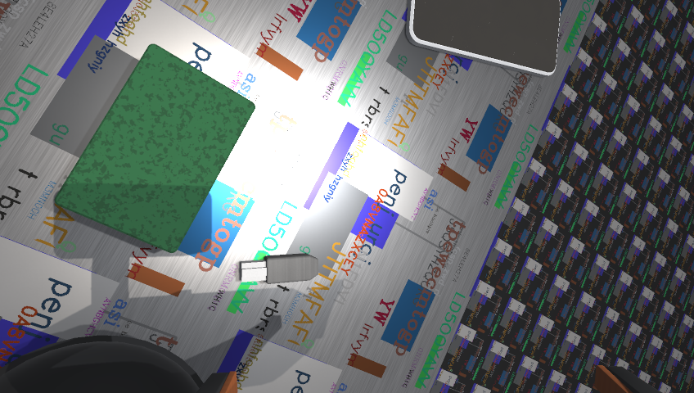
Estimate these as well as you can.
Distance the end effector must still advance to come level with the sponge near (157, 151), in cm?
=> 11.0 cm
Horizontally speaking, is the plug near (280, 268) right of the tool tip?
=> no
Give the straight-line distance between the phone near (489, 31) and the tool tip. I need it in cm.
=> 28.2 cm
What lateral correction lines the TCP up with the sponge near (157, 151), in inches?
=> left: 4.4 in
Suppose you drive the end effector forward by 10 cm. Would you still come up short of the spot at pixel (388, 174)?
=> yes
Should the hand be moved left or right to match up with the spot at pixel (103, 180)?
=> left
